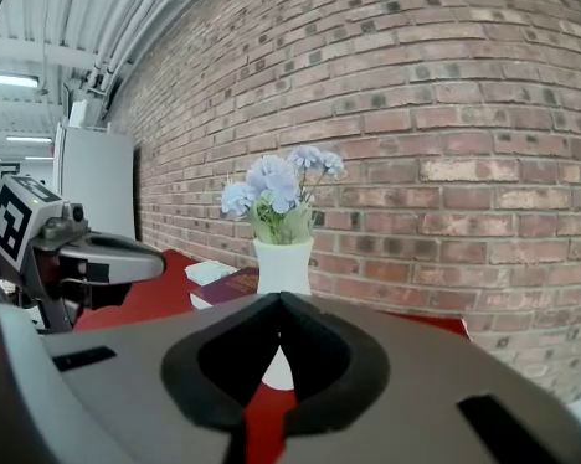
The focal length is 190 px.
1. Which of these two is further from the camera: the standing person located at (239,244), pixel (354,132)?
I don't see the standing person anywhere in the frame.
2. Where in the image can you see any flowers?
(278,185)
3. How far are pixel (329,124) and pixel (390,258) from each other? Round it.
roughly 37 cm
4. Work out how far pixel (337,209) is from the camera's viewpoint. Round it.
roughly 47 cm
